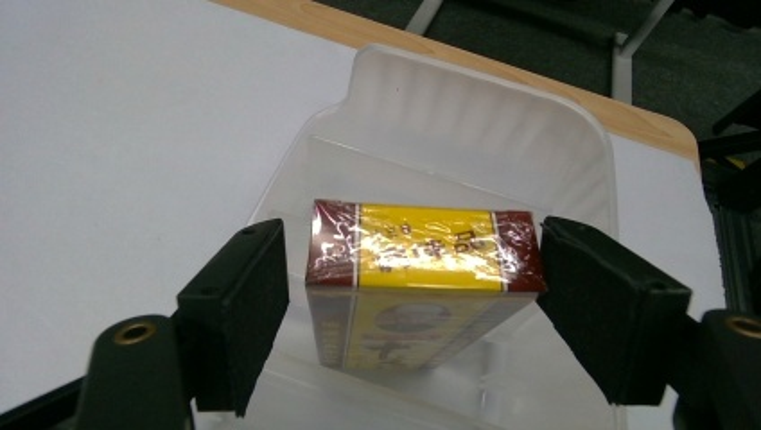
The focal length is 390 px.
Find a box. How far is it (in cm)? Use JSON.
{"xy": [424, 273], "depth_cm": 9.5}
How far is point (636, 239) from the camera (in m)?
0.266
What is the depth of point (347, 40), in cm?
36.0
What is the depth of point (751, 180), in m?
1.117
